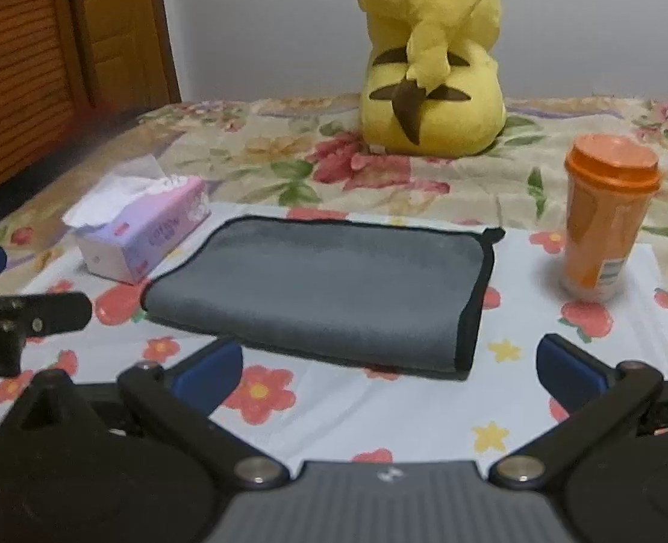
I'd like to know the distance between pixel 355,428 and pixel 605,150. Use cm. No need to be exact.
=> 28
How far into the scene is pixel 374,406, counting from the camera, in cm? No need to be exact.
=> 30
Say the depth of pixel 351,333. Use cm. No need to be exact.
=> 33
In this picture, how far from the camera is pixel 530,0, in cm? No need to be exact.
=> 124
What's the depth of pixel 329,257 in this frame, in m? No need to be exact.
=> 0.44
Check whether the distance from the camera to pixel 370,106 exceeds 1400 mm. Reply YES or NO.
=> NO.
